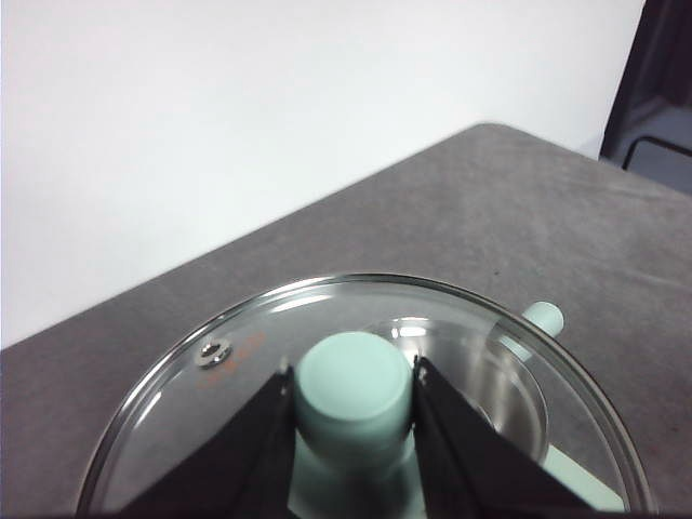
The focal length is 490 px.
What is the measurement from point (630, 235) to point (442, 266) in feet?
0.925

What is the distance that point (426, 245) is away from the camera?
0.679 meters

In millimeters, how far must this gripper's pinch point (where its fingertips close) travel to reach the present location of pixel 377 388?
15

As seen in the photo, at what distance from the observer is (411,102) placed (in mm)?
798

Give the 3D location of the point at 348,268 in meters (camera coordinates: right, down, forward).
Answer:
(-0.007, 0.011, 0.642)

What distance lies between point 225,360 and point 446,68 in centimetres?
75.3

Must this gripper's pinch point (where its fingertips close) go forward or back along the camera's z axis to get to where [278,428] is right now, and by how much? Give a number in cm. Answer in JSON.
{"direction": "back", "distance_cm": 3.3}

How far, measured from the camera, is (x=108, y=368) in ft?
1.703

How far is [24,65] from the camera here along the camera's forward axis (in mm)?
431

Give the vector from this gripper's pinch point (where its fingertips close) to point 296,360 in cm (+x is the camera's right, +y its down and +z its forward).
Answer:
(-2.1, 0.6, 5.0)

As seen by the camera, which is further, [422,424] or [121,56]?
[121,56]

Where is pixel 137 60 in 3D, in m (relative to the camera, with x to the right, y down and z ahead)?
(-0.215, -0.199, 0.492)

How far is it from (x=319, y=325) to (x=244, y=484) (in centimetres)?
11.8

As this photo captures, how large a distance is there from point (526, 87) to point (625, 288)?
554 millimetres

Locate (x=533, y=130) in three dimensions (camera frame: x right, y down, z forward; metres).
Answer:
(0.408, -0.296, 1.122)

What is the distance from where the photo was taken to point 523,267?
647 millimetres

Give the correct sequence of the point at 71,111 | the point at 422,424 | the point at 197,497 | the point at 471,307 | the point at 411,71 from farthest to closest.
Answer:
the point at 411,71 → the point at 71,111 → the point at 471,307 → the point at 422,424 → the point at 197,497

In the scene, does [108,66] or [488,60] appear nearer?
[108,66]

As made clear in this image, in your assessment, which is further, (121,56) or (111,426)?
(121,56)

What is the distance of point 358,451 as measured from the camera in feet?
0.352

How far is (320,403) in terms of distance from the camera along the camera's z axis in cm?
10.6

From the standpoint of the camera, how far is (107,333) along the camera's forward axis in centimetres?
55.5

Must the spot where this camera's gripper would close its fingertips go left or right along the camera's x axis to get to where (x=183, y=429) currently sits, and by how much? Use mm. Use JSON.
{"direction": "left", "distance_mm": 58}

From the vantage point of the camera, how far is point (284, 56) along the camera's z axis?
60.0 centimetres

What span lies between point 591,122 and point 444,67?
0.705m

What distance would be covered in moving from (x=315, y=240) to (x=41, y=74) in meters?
0.360

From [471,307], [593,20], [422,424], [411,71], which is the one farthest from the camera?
[593,20]
